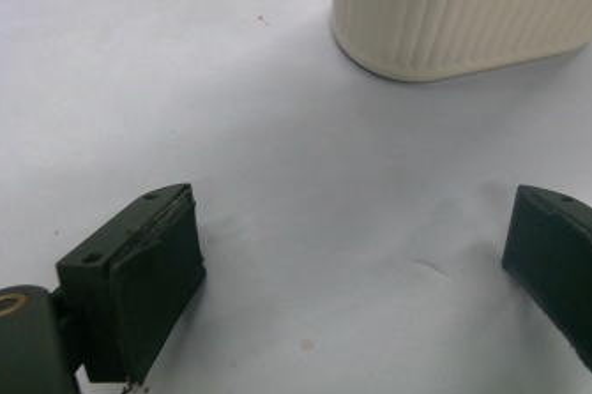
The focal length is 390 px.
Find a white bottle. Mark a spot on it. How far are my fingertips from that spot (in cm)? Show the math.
Where the fingertips would meet: at (363, 219), depth ~ 11.2 cm
White bottle: at (417, 39), depth ~ 11.3 cm
Ahead = object depth - fingertip depth = 11.3 - 11.2 = 0.1 cm
Right of the fingertips ~ 1.7 cm
Down from the fingertips ~ -5.3 cm
Total distance = sqrt(ahead**2 + right**2 + down**2) = sqrt(0.1**2 + 1.7**2 + (-5.3)**2) = 5.6 cm
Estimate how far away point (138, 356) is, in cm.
6.7
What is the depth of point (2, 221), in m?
0.106
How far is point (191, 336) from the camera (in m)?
0.096
